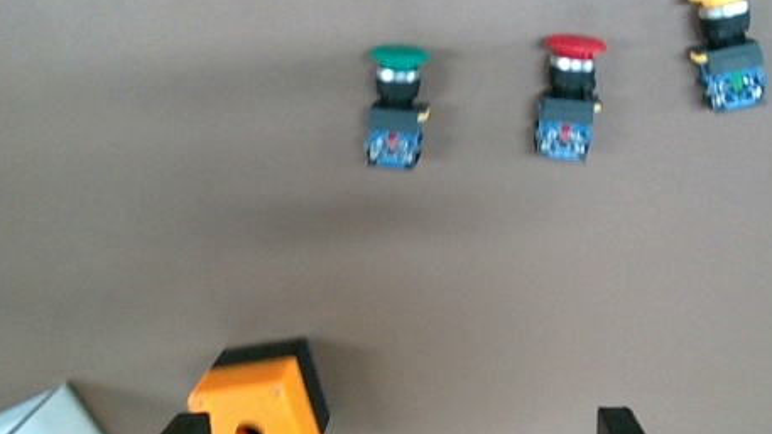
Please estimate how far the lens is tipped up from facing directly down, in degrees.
22°
